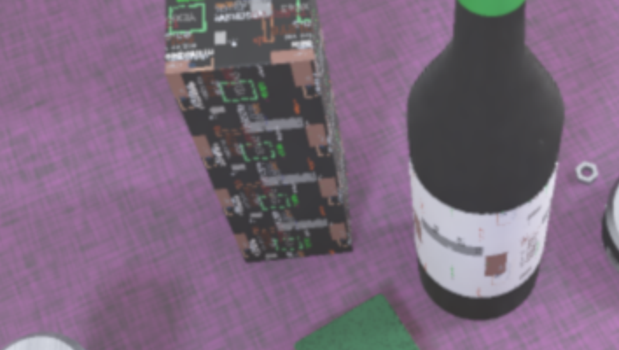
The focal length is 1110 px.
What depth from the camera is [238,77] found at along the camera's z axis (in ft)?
1.71

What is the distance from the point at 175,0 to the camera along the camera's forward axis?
533 millimetres

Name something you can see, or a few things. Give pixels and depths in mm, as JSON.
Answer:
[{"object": "box", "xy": [259, 98], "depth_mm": 537}, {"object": "bottle", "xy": [483, 140], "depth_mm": 493}]

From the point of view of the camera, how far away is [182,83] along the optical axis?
52.3 cm

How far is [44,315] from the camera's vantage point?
708 mm

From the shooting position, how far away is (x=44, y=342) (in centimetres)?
55.4
